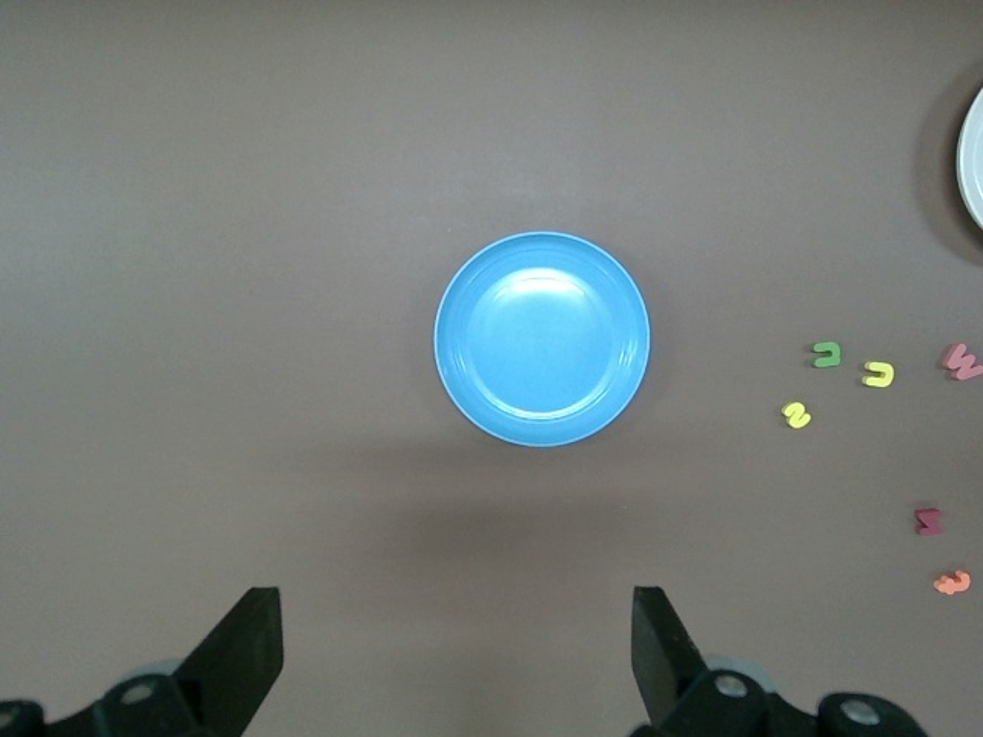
Question: From the fingertips, how would one move along the gripper's axes to arrive at the blue plate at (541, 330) in inches?
Answer: Right by 2.1 inches, up by 2.7 inches, forward by 16.0 inches.

